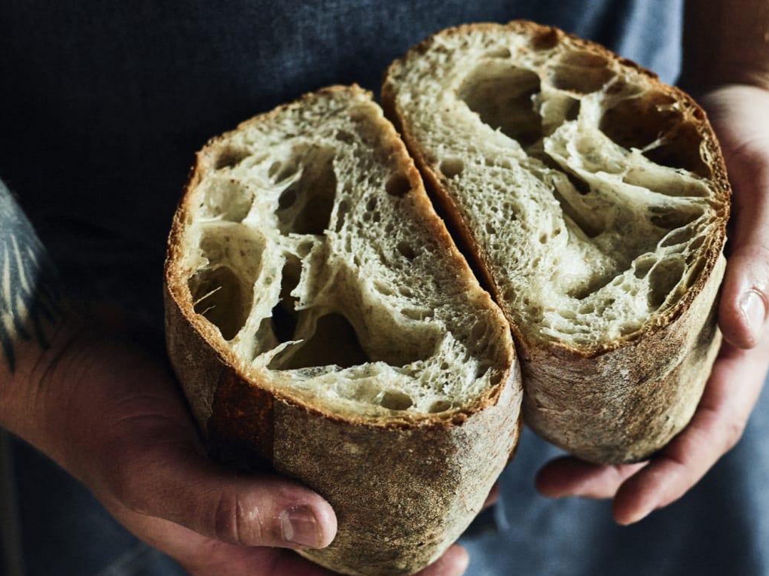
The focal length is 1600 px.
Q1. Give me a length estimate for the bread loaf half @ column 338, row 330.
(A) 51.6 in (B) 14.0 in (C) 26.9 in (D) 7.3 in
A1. (D) 7.3 in

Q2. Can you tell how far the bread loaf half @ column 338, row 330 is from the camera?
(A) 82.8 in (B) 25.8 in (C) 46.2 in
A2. (B) 25.8 in

